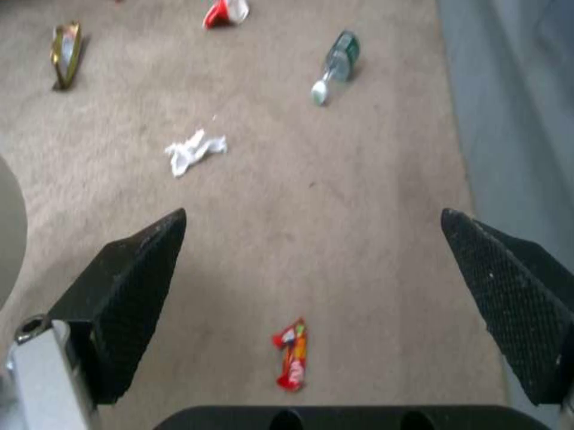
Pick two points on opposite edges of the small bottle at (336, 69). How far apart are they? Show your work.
Real size ~ 6.0 cm
Edges: (324, 64), (350, 75)
Apparent size = sqrt((350 - 324)**2 + (75 - 64)**2) = 28 px
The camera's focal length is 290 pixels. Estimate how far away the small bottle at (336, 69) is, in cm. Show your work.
Distance = focal length * real size / apparent size = 290 * 6.0 / 28 = 62.1 cm
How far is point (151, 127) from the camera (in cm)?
58.1
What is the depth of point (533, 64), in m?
0.332
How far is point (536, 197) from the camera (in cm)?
31.3
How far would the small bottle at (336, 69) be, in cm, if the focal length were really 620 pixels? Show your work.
Distance = focal length * real size / apparent size = 620 * 6.0 / 28 = 132.9 cm
